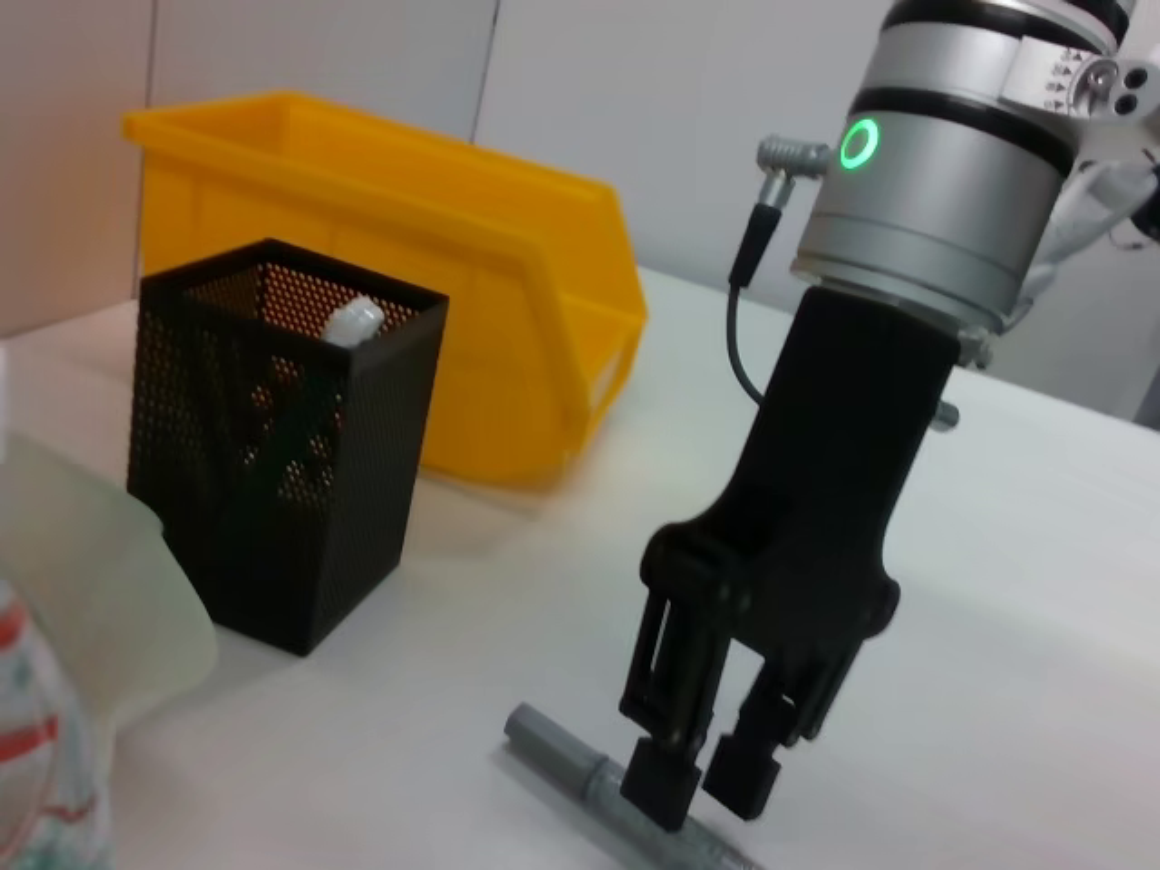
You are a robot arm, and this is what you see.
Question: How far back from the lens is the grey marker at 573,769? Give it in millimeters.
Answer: About 326 mm.

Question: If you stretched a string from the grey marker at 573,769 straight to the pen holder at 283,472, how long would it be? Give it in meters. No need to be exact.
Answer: That's roughly 0.12 m.

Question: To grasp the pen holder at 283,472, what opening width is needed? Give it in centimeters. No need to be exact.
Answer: About 9 cm across.

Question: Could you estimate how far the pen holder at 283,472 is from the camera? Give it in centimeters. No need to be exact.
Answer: Approximately 34 cm.

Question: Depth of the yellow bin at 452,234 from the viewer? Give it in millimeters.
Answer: 438 mm, roughly.

